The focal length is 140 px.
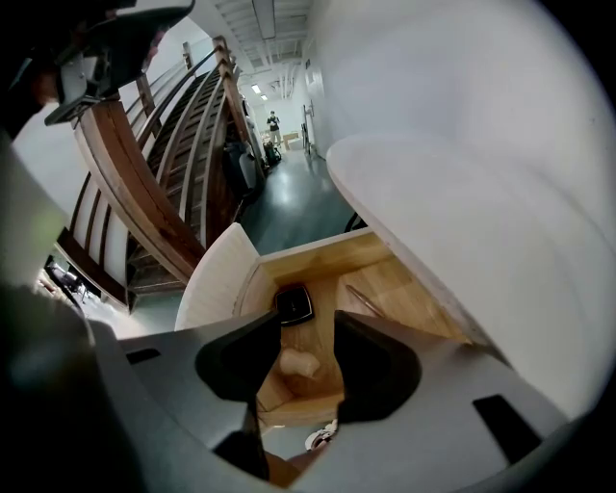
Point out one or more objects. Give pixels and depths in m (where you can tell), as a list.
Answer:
- wooden staircase rail (144, 183)
- dark floor (289, 197): 1.888 m
- thin pen-like stick (363, 301): 0.259 m
- small pale cylinder (298, 362): 0.201 m
- wooden drawer (317, 253): 0.258 m

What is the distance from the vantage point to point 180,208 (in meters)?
0.655

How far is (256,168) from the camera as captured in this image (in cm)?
190.2

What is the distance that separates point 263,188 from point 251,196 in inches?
17.21

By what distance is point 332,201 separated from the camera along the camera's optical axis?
1.706m

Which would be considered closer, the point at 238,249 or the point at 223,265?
the point at 223,265

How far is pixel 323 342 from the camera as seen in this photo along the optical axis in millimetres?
229

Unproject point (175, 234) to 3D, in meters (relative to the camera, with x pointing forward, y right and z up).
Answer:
(0.520, -0.602, 0.040)

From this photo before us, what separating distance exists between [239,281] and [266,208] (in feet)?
5.576

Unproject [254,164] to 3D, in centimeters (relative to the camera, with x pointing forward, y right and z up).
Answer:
(179.2, -75.2, 108.8)

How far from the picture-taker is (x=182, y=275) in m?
0.614

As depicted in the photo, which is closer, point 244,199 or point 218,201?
point 218,201

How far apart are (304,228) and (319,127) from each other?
2171 millimetres

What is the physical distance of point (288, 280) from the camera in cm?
29.2

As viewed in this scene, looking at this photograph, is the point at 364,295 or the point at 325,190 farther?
the point at 325,190

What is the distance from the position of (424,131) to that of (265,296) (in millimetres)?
918

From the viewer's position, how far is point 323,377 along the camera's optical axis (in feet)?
0.629

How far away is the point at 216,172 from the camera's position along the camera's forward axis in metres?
1.182
